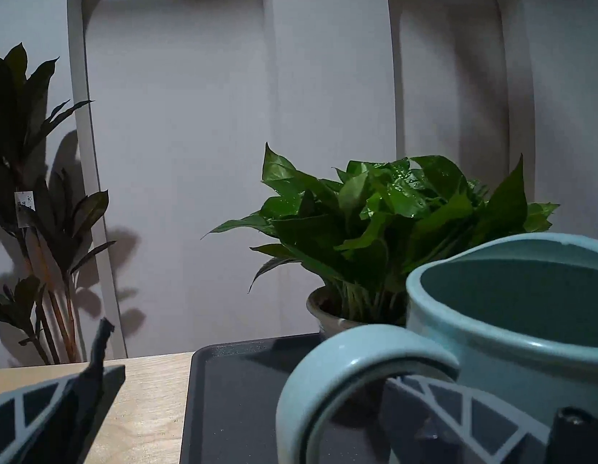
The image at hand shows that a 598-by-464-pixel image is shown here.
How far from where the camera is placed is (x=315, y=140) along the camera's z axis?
1.55 metres

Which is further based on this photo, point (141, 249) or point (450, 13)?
point (450, 13)

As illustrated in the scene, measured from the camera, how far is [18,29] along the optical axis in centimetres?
119.8

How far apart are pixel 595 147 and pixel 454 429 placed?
2650 mm

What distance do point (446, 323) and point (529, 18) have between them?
92.84 inches

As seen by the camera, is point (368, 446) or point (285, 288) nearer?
point (368, 446)

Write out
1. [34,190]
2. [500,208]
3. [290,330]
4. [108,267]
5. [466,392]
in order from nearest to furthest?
[466,392]
[500,208]
[34,190]
[108,267]
[290,330]

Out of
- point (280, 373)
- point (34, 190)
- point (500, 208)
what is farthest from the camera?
point (34, 190)

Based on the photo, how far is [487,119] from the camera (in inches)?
77.63

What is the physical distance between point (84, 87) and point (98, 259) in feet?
2.50

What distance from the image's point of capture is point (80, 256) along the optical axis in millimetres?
1361

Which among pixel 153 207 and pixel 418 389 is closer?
pixel 418 389

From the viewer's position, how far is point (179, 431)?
34.0cm

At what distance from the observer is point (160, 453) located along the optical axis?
0.31 meters

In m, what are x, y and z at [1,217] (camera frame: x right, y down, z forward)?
(-1.107, -0.078, 1.128)

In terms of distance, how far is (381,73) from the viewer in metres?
1.57

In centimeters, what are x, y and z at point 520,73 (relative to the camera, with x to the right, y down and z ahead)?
(121.0, -86.9, 187.2)

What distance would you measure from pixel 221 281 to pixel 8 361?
106.5 centimetres

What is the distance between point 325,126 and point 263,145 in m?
0.31

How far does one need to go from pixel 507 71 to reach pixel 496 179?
61.2 cm

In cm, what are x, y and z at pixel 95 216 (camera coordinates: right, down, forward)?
(-80.5, -7.5, 130.9)

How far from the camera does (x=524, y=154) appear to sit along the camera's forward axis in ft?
6.33

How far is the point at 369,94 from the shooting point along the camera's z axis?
156.8 cm
